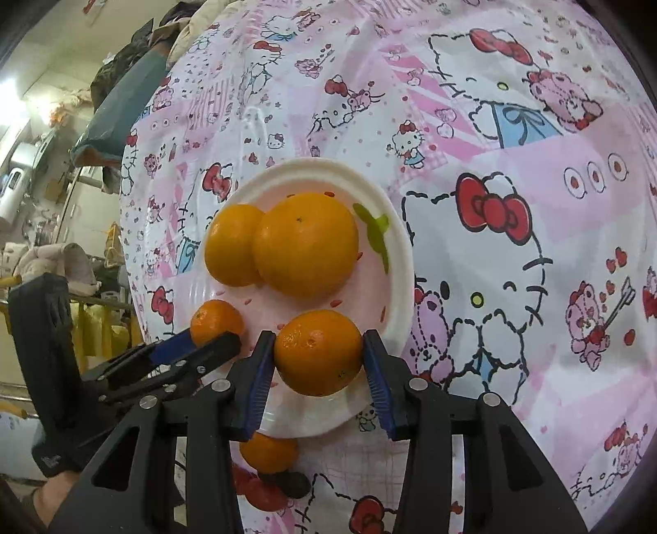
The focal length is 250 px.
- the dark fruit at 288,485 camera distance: 14.0 cm
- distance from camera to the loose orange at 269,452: 14.2 cm
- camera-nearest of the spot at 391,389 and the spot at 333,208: the spot at 391,389
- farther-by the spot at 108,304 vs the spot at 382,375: 102.5 cm
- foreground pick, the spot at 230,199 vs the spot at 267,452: the spot at 267,452
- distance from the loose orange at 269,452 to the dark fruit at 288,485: 3.7 cm
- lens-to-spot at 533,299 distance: 8.9 cm
